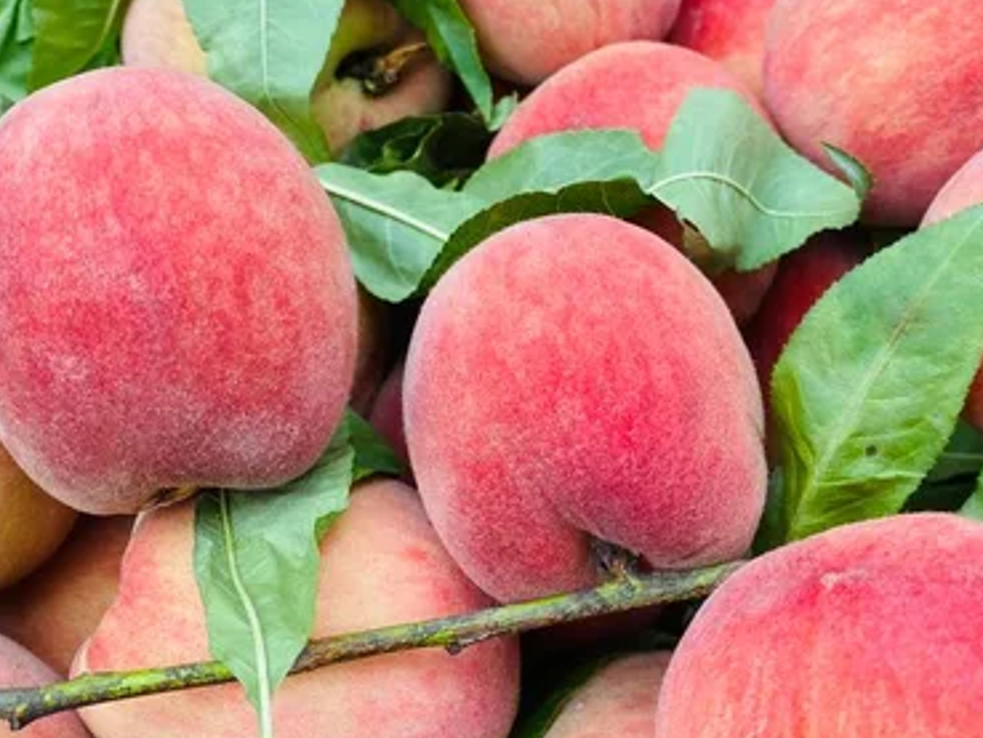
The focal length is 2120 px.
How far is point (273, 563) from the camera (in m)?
0.340
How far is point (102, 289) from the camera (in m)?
0.326
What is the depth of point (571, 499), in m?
0.334
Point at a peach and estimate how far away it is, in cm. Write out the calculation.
Position in the image: (153, 291)
Edge pixels: (62, 83), (238, 483)
Size in pixels = sqrt((238 - 62)**2 + (483 - 83)**2) = 437 px
True size ~ 6.9 cm
Distance from the camera = focal length * true size / size in pixels = 2120 * 6.9 / 437 = 33.5 cm
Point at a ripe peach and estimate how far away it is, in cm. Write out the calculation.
Position in the image: (310, 710)
Edge pixels: (75, 667), (512, 683)
Size in pixels = sqrt((512 - 75)**2 + (683 - 667)**2) = 437 px
True size ~ 7.1 cm
Distance from the camera = focal length * true size / size in pixels = 2120 * 7.1 / 437 = 34.4 cm
